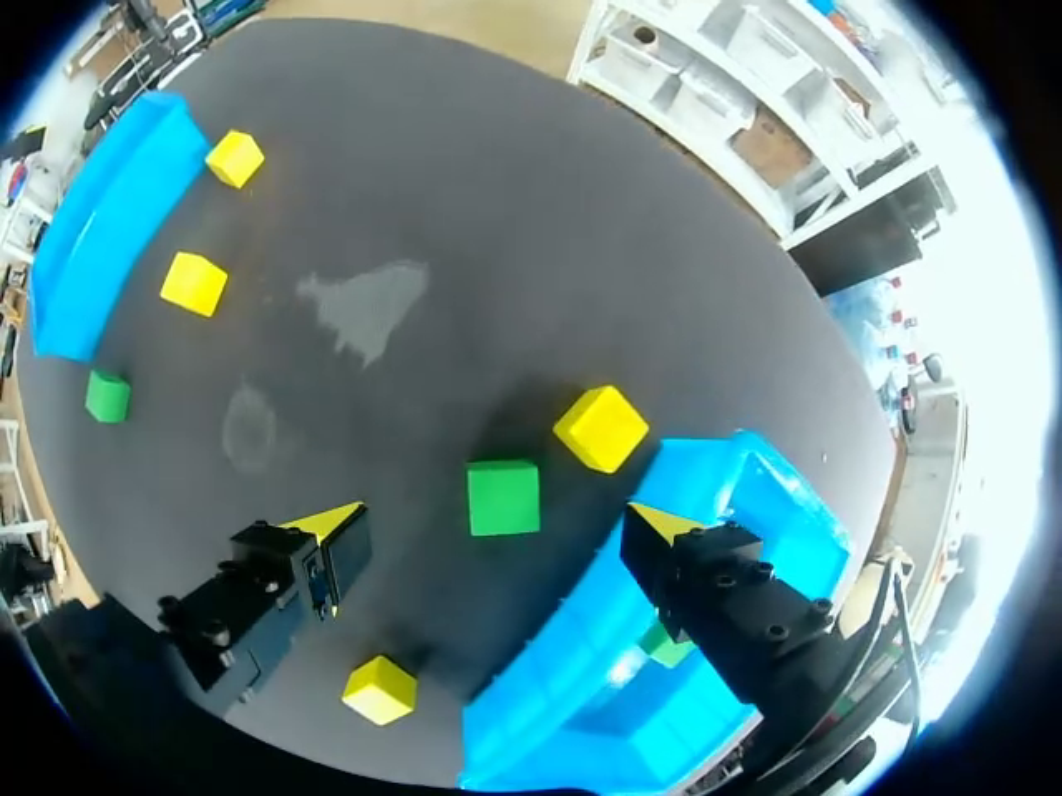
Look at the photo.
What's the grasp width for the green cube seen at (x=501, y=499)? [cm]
2.9 cm
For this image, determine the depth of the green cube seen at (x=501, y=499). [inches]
5.5 in
